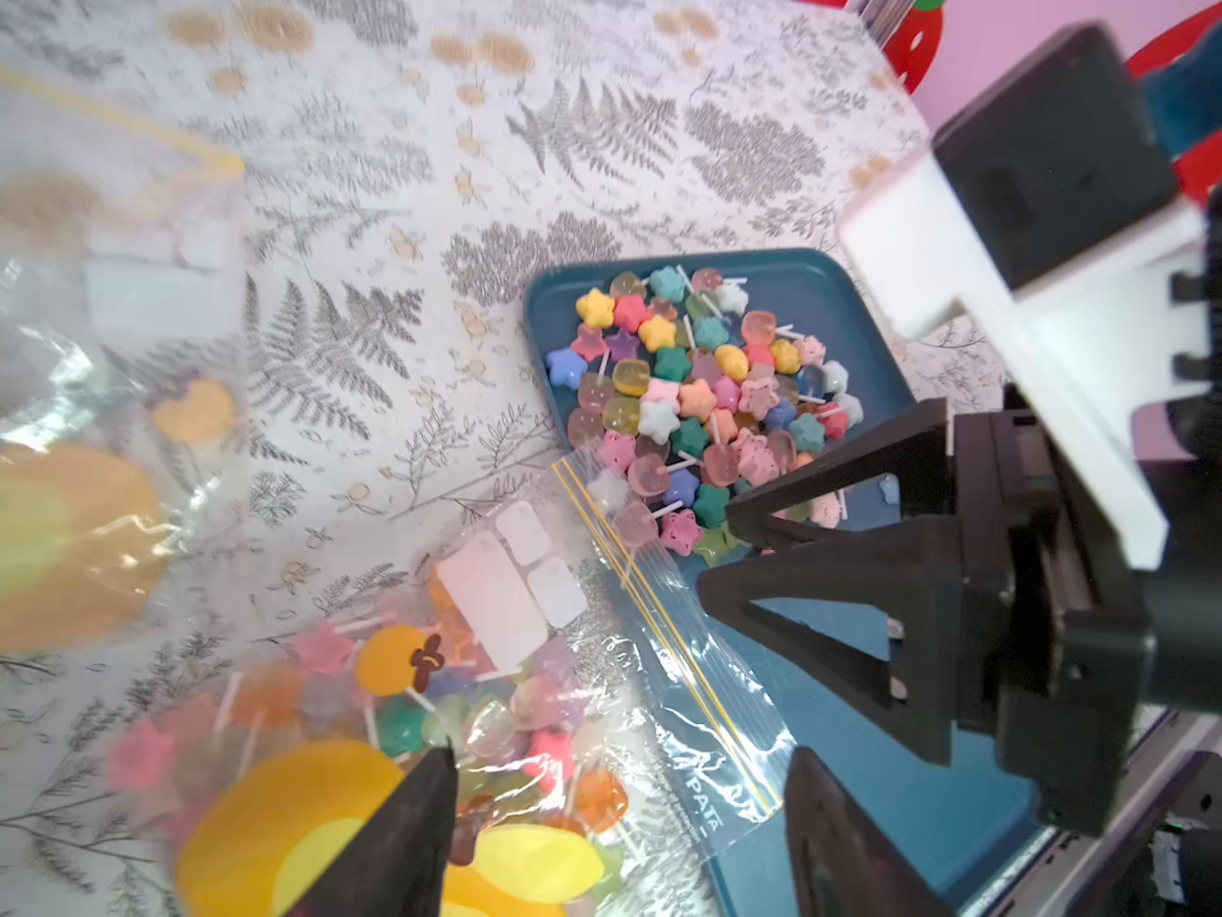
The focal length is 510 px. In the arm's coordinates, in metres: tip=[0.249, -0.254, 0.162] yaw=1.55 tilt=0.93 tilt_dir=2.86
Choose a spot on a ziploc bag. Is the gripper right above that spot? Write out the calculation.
Ziploc bag: at (75, 227)
Going straight down, the gripper lands at: (516, 739)
Offset right in the image ≈ -0.220 m
Offset up in the image ≈ 0.204 m
Image right, in the arm's axes = (cos(yaw), sin(yaw)) = (cos(1.55), sin(1.55)) = (0.021, 1.000)
Image up, in the arm's axes = (-sin(yaw), cos(yaw)) = (-1.000, 0.021)
Move = offset right × image right + offset up × image up = -0.220 × (0.021, 1.000) + 0.204 × (-1.000, 0.021) = (-0.209, -0.216) m
Target = tip + move = (0.249, -0.254) + (-0.209, -0.216) = (0.040, -0.470) m
Length of the move = √((-0.209)² + (-0.216)²) = 0.301 m
Lined up (within 0.02 m)? 0.301 ≥ 0.02, so no
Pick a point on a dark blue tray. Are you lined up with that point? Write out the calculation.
Dark blue tray: at (951, 813)
Going straight down, the gripper lands at: (516, 739)
Offset right in the image ≈ 0.238 m
Offset up in the image ≈ -0.037 m
Image right, in the arm's axes = (cos(yaw), sin(yaw)) = (cos(1.55), sin(1.55)) = (0.021, 1.000)
Image up, in the arm's axes = (-sin(yaw), cos(yaw)) = (-1.000, 0.021)
Move = offset right × image right + offset up × image up = 0.238 × (0.021, 1.000) + (-0.037) × (-1.000, 0.021) = (0.042, 0.237) m
Target = tip + move = (0.249, -0.254) + (0.042, 0.237) = (0.291, -0.017) m
Length of the move = √(0.042² + 0.237²) = 0.241 m
Lined up (within 0.02 m)? 0.241 ≥ 0.02, so no
